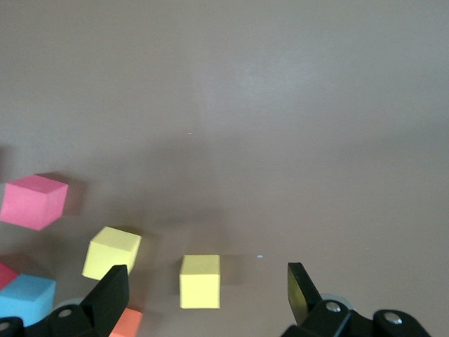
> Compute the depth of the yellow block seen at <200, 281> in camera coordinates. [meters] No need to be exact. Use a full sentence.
The yellow block seen at <200, 281> sits 0.43m from the camera.
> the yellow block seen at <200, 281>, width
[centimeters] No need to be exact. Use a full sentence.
The real width of the yellow block seen at <200, 281> is roughly 6cm.
